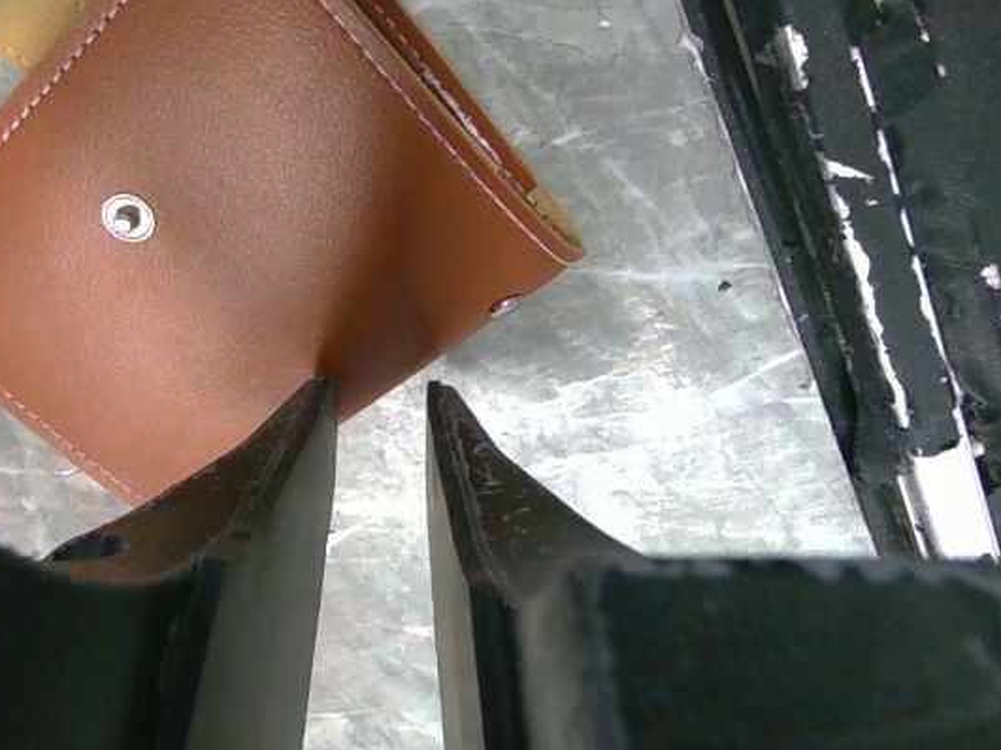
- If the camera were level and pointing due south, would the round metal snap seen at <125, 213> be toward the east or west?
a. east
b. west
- a
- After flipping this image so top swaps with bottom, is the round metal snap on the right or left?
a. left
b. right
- a
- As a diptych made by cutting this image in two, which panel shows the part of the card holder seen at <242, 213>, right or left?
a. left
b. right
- a
